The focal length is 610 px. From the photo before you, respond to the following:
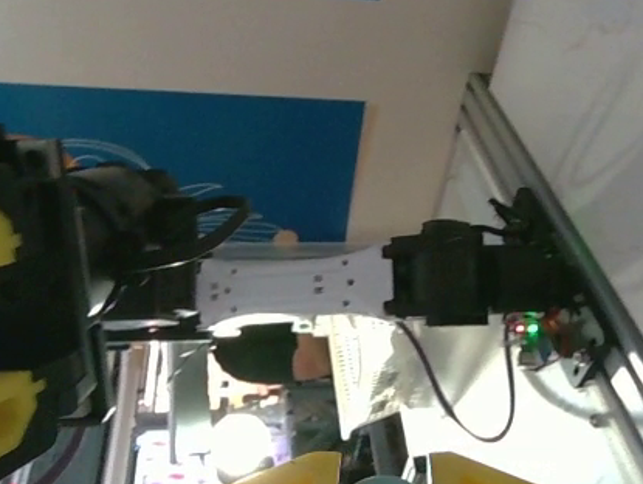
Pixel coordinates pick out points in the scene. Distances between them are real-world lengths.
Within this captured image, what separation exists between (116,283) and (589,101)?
1.288ft

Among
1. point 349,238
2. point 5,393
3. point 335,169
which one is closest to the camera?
point 5,393

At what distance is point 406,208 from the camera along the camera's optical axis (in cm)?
86.8

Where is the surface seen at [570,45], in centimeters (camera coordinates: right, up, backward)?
(21.4, 16.9, -51.0)

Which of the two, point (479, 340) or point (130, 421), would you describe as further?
point (130, 421)

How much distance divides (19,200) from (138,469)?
12.980ft

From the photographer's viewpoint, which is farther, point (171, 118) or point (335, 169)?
point (335, 169)

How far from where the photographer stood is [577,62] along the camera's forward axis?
0.498 m

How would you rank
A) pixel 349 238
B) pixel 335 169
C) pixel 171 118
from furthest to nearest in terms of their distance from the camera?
pixel 349 238
pixel 335 169
pixel 171 118

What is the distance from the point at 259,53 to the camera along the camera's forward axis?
0.701m

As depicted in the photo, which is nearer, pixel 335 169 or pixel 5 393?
pixel 5 393

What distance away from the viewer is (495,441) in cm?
65.1

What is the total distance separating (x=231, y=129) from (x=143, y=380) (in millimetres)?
3396

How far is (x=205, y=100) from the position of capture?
2.406 ft

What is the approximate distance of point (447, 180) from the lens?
0.827m

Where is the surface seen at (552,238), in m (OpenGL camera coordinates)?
(0.204, 0.004, -0.523)

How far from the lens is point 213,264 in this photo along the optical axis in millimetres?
543

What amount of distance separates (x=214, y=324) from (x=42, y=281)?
35.8 cm

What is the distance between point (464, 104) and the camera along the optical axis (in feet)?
2.496

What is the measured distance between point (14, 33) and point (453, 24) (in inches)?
18.52

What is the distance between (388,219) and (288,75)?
0.263 meters

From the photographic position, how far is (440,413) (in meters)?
0.858

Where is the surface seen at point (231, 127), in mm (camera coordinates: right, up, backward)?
(-108, 138, -761)
